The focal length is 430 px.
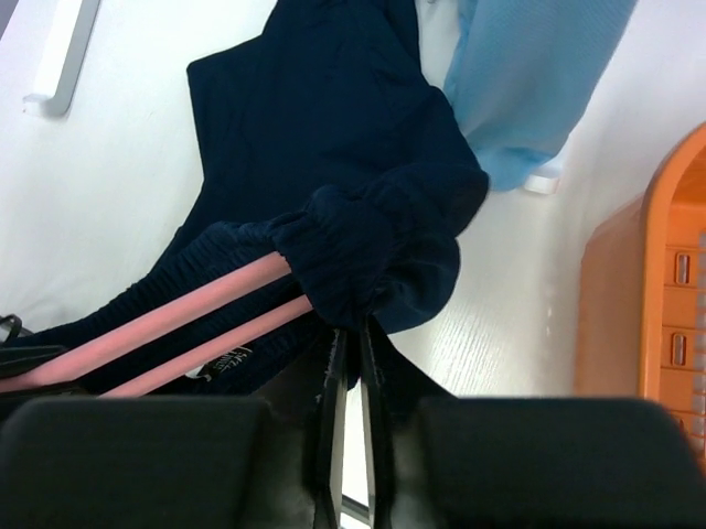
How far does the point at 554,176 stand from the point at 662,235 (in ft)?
0.521

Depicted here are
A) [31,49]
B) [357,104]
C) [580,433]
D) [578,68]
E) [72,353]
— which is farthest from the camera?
[31,49]

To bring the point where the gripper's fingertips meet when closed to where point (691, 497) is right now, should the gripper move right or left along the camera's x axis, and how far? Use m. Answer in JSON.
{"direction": "right", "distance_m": 0.025}

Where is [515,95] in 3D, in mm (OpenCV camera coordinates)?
(84, -92, 227)

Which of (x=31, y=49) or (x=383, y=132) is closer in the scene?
(x=383, y=132)

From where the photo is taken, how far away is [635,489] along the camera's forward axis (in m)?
0.030

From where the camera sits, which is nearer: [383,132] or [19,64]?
[383,132]

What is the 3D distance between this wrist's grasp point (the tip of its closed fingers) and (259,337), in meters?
0.036

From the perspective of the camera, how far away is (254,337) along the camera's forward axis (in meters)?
0.153

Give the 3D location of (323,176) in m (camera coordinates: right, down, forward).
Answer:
(-0.031, -0.086, 0.402)

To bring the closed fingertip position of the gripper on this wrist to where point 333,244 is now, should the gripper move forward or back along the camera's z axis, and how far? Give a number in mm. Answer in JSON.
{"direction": "back", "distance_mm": 20}

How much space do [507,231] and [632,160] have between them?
12.3cm

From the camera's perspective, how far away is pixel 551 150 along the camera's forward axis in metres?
0.315

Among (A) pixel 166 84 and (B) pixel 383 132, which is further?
(A) pixel 166 84

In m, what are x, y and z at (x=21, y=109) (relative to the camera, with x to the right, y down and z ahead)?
(-0.372, -0.177, 0.473)

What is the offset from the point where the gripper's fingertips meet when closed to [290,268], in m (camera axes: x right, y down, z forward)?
(-0.018, -0.020, -0.020)

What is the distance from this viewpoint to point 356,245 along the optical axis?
0.428 ft

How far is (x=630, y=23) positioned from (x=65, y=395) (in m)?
0.492

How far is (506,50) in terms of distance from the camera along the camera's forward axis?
0.192 meters

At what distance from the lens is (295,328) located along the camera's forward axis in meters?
0.159

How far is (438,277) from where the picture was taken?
0.161m

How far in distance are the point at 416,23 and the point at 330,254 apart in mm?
368

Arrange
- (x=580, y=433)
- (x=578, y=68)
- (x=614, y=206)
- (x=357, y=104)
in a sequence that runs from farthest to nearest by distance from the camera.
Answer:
(x=357, y=104)
(x=614, y=206)
(x=578, y=68)
(x=580, y=433)

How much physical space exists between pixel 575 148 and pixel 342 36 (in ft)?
0.793

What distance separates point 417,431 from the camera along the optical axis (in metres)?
0.042

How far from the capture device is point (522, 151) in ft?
1.069

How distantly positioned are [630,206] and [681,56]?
0.699 feet
